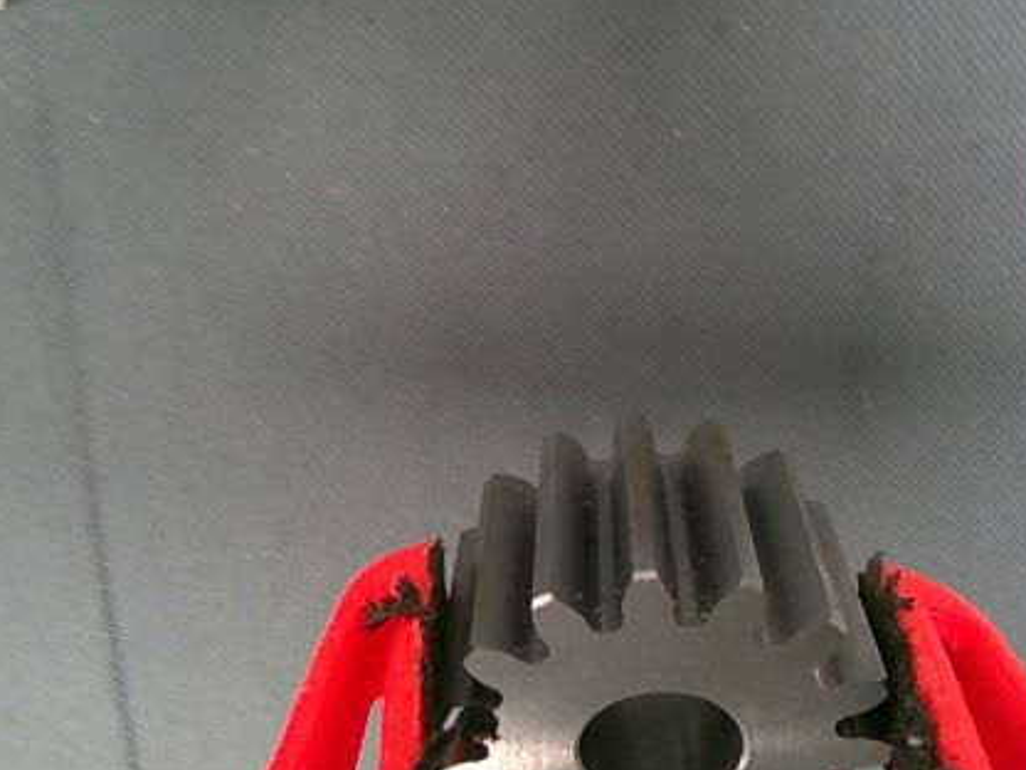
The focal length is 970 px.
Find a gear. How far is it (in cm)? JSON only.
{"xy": [659, 618], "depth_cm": 7.8}
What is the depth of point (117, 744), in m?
0.22
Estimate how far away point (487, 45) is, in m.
0.14
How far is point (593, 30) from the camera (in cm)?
13.6
